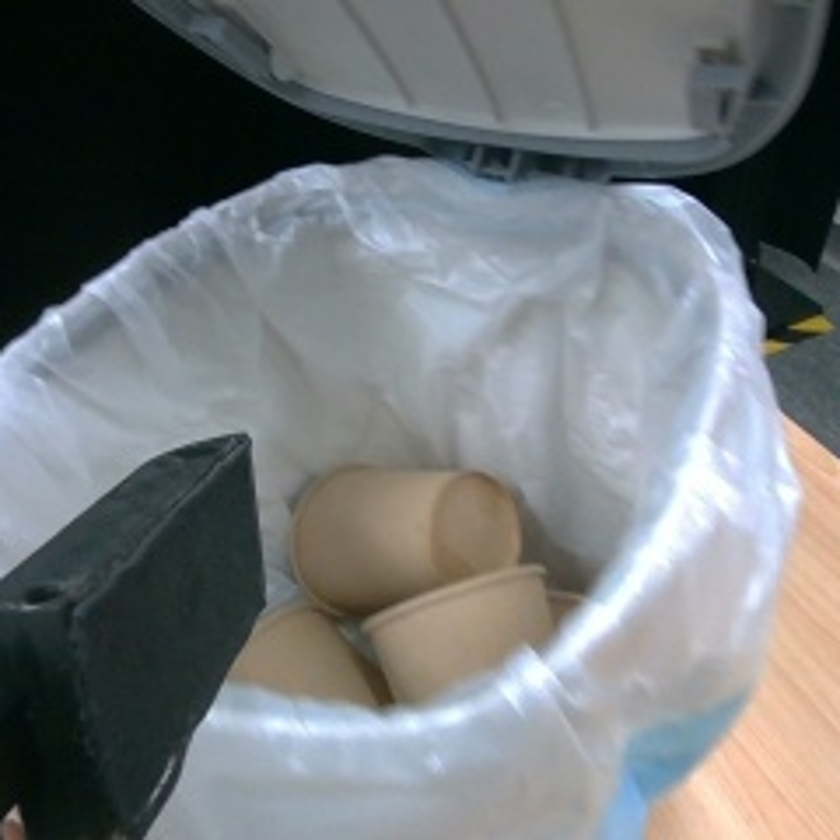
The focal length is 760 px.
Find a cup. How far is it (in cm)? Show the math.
Pixel: (400, 533)
Endpoints: (292, 542), (519, 542)
Size in pixels = 519 - 292 = 227 px
Real size ≈ 9.8 cm
Distance = focal length * real size / size in pixels = 760 * 9.8 / 227 = 32.8 cm
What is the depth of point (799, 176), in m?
1.393
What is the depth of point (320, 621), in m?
0.325
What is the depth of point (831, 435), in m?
1.351
